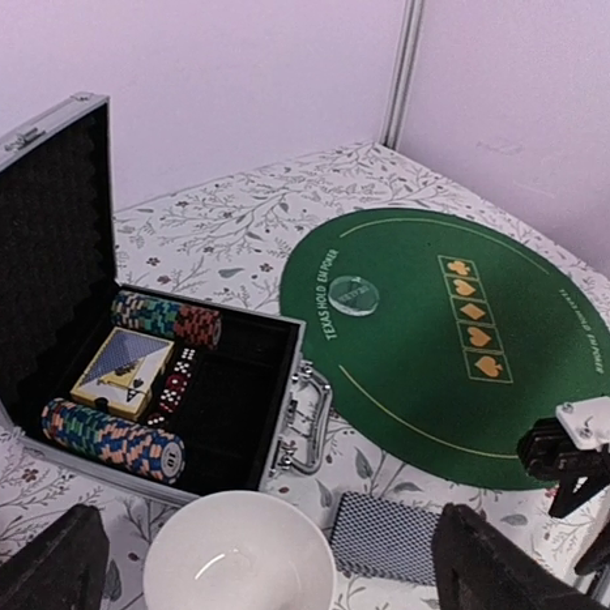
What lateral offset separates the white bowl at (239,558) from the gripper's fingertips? Roughly 2.2cm to the left for the white bowl.
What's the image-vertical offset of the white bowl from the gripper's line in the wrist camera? Moving 19.1cm down aligns it.
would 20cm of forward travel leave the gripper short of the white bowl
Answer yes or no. No
